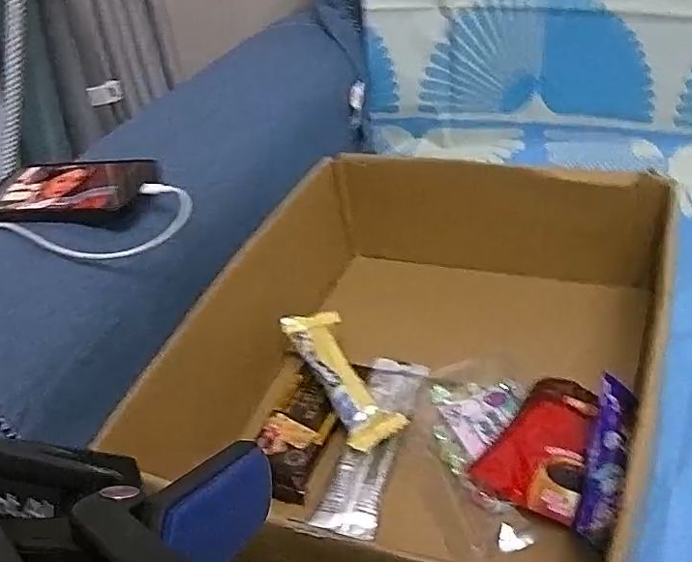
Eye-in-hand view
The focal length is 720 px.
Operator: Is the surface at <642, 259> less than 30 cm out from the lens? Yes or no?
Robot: no
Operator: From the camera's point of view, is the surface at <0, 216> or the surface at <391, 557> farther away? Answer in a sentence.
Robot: Between the surface at <391, 557> and the surface at <0, 216>, the object deeper in the scene is the surface at <0, 216>.
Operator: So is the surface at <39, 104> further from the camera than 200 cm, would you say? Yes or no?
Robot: no
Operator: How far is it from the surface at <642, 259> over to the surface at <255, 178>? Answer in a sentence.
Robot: The actual distance between the surface at <642, 259> and the surface at <255, 178> is close to 34.6 cm.
